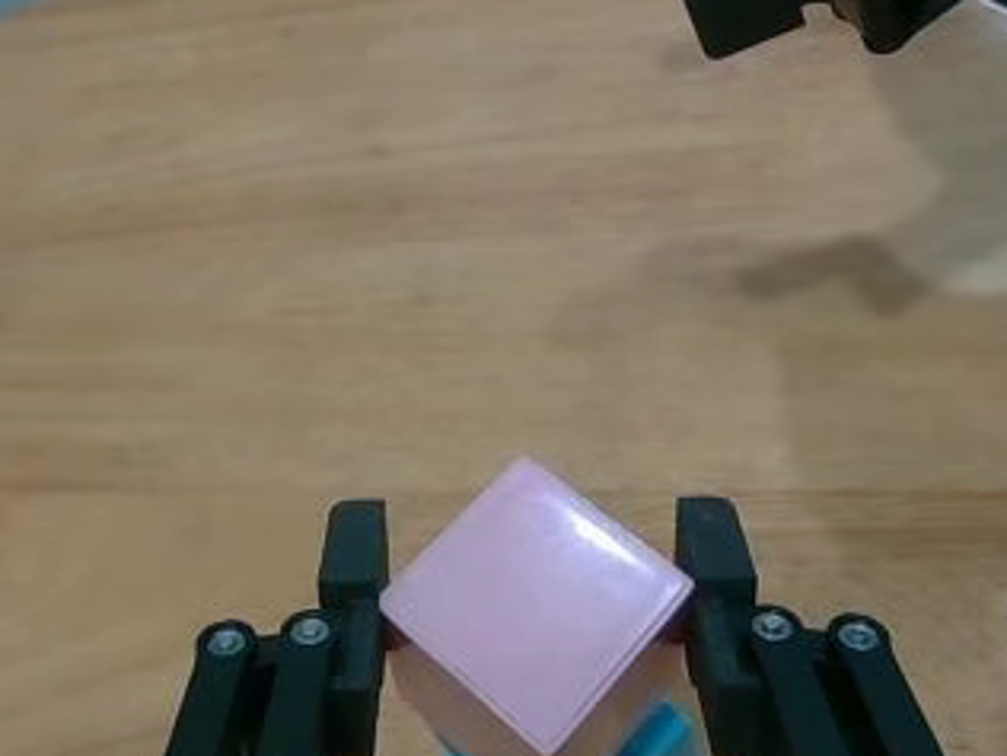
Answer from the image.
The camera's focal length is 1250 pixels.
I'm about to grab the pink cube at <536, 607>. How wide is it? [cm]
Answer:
3.5 centimetres
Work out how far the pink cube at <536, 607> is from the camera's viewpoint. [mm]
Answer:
157 millimetres
